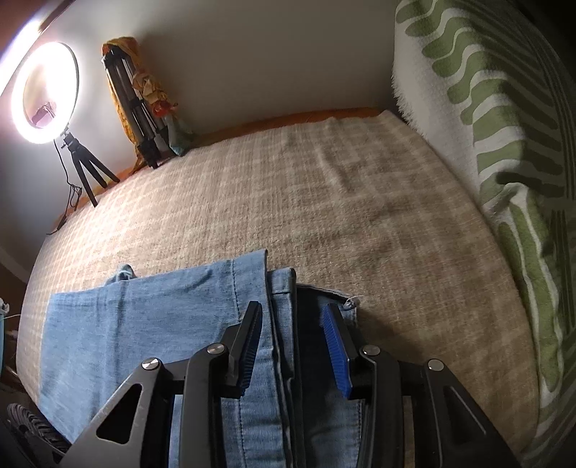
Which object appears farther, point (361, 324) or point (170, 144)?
point (170, 144)

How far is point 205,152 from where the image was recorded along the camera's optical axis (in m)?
0.378

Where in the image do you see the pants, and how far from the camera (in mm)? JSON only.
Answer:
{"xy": [143, 324], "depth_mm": 170}

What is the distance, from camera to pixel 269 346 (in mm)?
128

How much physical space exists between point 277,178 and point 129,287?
23.2cm

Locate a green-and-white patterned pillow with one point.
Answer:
(485, 126)

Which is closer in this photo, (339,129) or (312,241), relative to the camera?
(312,241)

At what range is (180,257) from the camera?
24.8cm

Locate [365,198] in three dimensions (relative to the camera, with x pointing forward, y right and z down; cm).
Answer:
(25.3, 8.9, -5.9)

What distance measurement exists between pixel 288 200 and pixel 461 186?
24.8 cm

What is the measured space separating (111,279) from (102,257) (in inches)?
4.94

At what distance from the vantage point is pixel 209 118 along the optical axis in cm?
39.8

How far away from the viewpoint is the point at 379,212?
23.8 centimetres

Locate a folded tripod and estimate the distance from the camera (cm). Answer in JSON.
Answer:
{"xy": [133, 107], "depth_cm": 29.1}

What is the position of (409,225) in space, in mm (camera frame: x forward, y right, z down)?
(222, 132, -25)

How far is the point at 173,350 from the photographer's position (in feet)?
0.498

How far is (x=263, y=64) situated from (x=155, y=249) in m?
0.383

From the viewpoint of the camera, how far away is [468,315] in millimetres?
157

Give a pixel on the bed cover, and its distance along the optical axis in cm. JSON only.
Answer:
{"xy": [288, 187], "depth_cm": 28.2}

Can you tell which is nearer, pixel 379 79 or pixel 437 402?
pixel 437 402

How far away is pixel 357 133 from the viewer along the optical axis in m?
0.337
